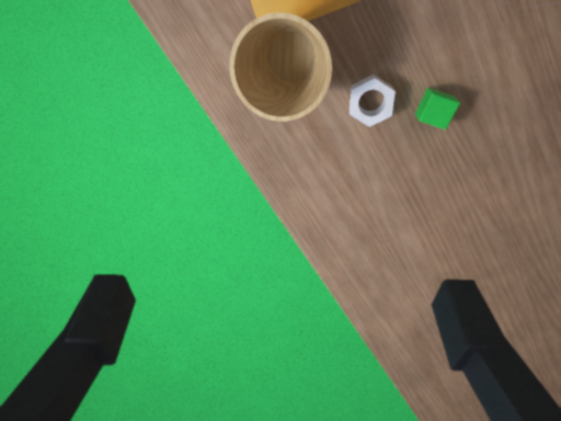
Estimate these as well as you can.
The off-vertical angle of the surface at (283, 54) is 90 degrees.
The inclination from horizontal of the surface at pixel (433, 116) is 0 degrees.
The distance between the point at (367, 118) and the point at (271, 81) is 9.7 cm.
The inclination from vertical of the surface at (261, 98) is 10 degrees.
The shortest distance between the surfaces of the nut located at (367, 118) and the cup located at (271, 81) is 3.3 cm.
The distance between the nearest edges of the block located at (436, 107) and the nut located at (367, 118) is 2.4 cm.
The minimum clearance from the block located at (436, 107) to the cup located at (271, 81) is 9.7 cm.
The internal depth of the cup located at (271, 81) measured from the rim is 7.1 cm.
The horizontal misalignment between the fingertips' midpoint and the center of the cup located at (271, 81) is 4.7 cm.
